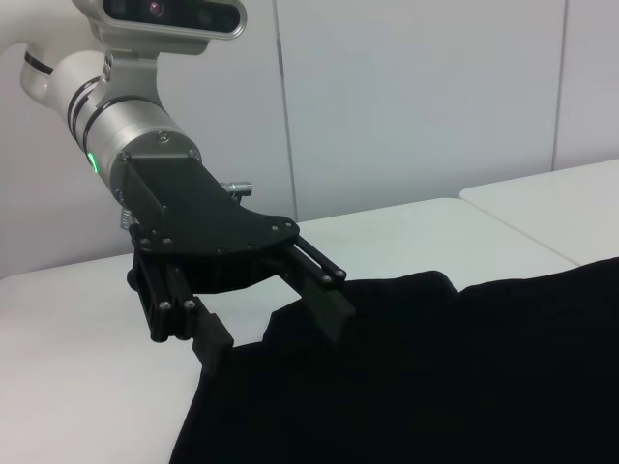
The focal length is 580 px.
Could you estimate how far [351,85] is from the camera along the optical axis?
2.648 ft

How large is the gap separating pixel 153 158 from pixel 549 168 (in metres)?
0.721

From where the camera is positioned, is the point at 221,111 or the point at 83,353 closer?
the point at 83,353

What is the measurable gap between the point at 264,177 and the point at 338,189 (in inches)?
4.43

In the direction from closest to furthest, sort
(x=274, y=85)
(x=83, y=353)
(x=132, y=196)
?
(x=132, y=196)
(x=83, y=353)
(x=274, y=85)

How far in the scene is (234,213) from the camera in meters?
0.335

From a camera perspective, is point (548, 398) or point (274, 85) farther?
point (274, 85)

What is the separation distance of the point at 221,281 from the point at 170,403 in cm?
18.5

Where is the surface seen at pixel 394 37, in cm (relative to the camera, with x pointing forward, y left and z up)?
(78.9, -10.5, 26.4)

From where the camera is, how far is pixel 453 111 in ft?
2.785

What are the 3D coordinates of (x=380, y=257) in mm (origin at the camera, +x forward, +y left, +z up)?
(659, -73, -27)

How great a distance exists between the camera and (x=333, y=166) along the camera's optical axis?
2.793 ft

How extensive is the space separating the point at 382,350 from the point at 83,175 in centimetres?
50.2

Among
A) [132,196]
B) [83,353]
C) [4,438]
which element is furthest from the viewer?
[83,353]

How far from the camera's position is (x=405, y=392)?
0.428 m

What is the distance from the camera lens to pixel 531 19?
0.813m

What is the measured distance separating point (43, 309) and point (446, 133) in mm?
581

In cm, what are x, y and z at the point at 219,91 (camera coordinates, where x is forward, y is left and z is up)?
(78.2, 12.8, 19.0)

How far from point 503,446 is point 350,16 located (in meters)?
0.579

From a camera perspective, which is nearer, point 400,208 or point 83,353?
point 83,353

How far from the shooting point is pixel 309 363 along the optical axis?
0.474 metres

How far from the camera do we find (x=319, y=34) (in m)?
0.771

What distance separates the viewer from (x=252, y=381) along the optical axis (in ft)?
1.496
